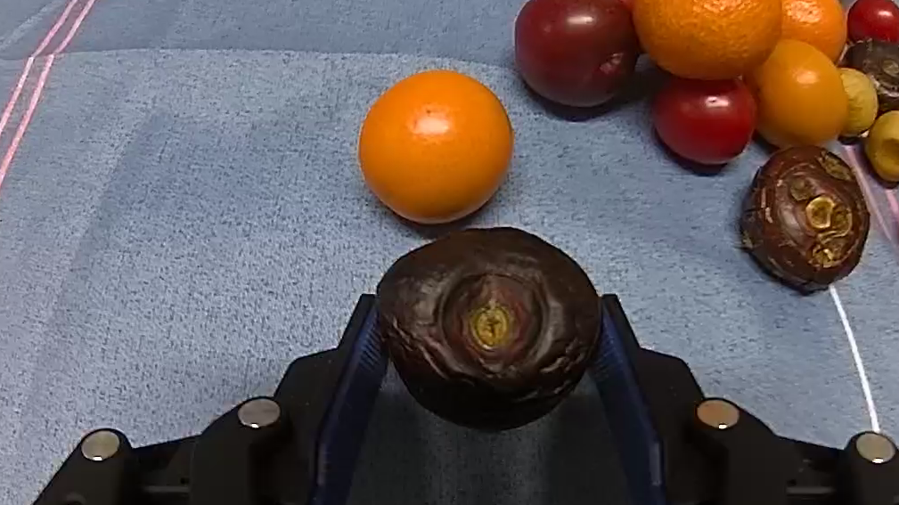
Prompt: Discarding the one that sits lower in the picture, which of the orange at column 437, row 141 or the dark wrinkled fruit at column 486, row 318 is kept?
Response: the orange

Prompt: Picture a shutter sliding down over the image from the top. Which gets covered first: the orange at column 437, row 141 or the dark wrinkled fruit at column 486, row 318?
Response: the orange

